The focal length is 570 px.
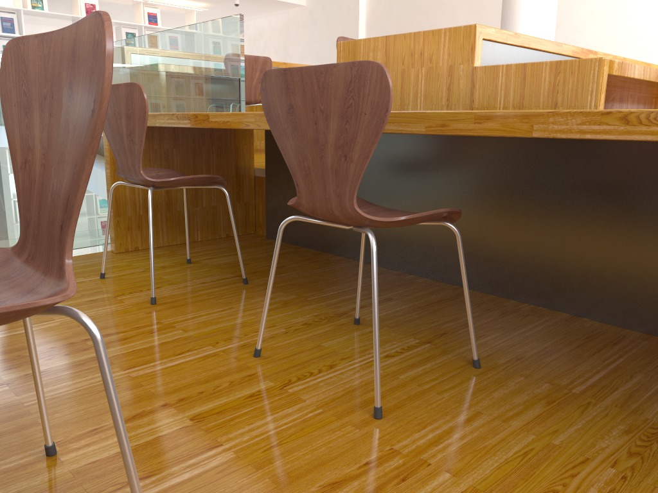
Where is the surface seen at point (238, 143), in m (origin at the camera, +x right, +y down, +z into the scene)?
(-0.45, -0.52, 2.87)

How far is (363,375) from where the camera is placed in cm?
134

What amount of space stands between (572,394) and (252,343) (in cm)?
79

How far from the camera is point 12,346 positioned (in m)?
1.48

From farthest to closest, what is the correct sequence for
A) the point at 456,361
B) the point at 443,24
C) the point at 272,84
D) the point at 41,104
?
the point at 443,24
the point at 456,361
the point at 272,84
the point at 41,104

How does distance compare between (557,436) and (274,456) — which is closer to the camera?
(274,456)

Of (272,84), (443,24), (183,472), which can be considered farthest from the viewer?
(443,24)

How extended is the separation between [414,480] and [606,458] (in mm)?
360

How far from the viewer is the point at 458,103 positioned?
225cm

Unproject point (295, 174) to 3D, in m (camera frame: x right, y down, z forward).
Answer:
(-0.08, -0.16, 1.28)

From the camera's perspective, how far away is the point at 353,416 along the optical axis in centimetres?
115

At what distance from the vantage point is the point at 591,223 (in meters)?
1.70

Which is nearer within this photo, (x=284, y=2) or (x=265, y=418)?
(x=265, y=418)

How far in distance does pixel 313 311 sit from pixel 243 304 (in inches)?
9.3

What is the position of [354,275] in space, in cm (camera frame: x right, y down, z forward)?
(10, 11, 222)

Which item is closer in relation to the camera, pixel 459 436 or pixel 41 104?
pixel 41 104

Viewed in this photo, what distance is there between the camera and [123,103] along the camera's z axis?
1.79 m

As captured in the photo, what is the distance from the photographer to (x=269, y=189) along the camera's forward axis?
9.29 feet

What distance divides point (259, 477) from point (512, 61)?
204 centimetres

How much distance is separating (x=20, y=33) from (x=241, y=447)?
8.01 meters

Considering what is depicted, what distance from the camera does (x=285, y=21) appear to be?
30.6 feet

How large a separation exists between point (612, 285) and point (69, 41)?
1564mm

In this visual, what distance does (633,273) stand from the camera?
163 cm
